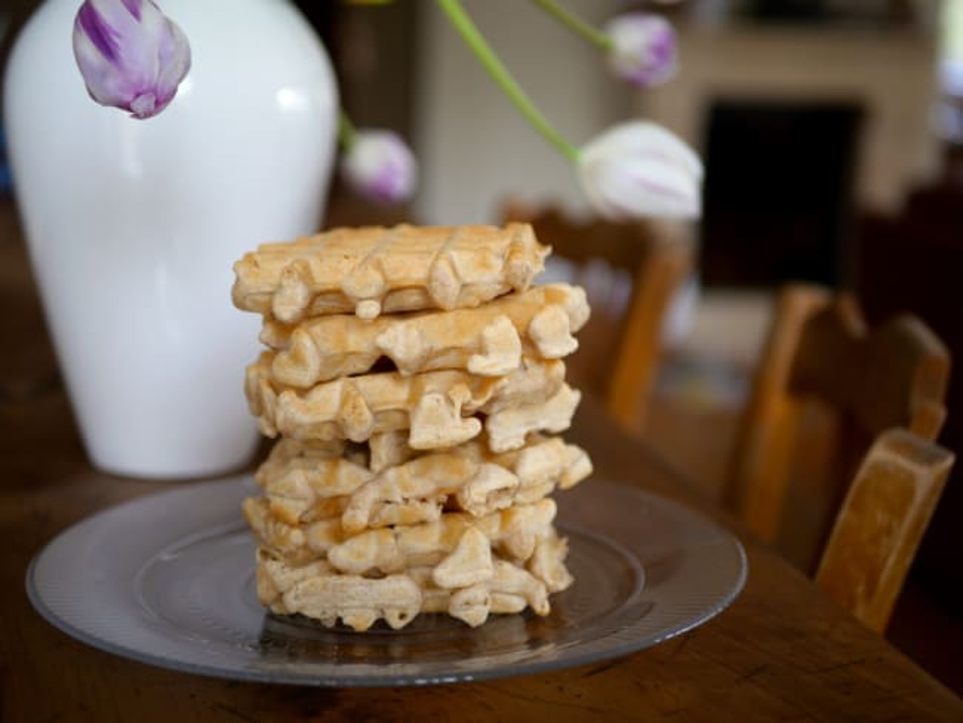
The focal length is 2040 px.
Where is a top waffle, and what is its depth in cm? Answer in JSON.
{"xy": [385, 271], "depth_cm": 71.9}
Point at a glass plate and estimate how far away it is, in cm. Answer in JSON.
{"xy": [222, 625], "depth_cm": 72.8}
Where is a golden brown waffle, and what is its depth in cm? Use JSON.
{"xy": [417, 483], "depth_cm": 73.0}
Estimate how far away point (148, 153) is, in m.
0.925
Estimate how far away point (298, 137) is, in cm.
95.6
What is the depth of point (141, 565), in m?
0.778
